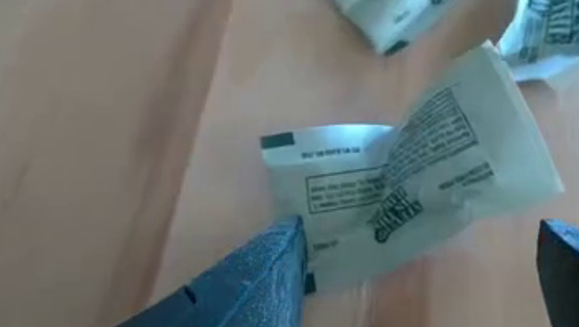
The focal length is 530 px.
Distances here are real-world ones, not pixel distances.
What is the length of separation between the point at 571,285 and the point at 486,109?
1.43 inches

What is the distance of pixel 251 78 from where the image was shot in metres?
0.13

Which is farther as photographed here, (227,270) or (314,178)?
(314,178)

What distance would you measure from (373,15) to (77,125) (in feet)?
0.23

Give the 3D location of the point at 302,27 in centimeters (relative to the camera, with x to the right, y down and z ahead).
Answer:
(0.4, -3.3, 13.0)

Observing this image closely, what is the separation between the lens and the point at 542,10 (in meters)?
0.12

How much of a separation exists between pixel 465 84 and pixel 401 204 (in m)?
0.03

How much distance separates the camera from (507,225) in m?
0.11

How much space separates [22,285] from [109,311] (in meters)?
0.02

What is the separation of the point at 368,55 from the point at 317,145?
2.8 centimetres

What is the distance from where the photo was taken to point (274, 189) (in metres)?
0.12

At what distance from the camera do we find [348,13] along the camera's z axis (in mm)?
128

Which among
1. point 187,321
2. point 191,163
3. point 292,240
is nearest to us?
point 187,321

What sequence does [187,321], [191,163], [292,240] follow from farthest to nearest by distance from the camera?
[191,163] → [292,240] → [187,321]

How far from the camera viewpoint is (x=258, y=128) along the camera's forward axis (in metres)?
0.12

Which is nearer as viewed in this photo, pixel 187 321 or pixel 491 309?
pixel 187 321

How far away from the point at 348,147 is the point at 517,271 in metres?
0.05

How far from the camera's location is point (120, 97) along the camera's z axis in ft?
0.41

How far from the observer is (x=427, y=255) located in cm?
11.2

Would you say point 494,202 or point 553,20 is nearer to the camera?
point 494,202

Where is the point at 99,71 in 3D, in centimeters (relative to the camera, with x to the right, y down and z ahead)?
(-4.2, -2.1, 12.7)

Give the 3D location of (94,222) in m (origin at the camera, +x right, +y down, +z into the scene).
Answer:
(-0.039, 0.012, 0.116)

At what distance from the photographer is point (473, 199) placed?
0.334ft
